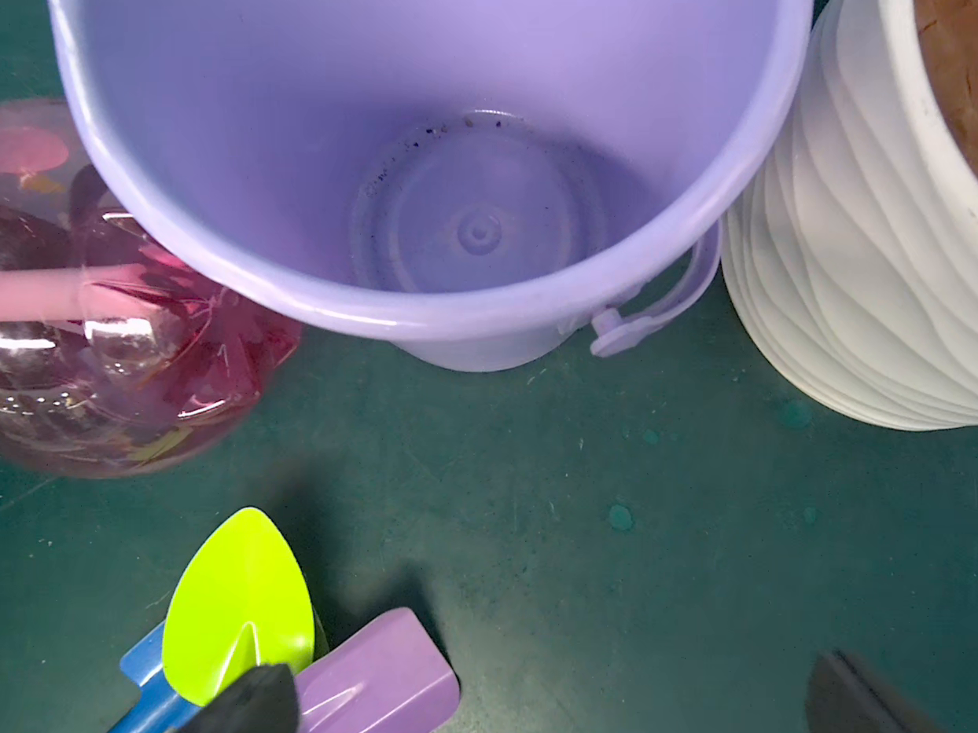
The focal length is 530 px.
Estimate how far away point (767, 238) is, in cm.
24.3
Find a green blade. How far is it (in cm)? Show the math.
Location: (240, 606)
Opposite edges: (165, 628), (303, 578)
Size in pixels = √((303 - 165)² + (628 - 578)²) = 147 px
True size ≈ 6.9 cm
Distance from the camera = focal length × true size / size in pixels = 530 × 6.9 / 147 = 24.9 cm
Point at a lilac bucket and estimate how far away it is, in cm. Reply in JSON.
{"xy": [429, 147], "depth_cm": 32.6}
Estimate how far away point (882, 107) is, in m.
0.161
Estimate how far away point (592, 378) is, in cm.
31.2
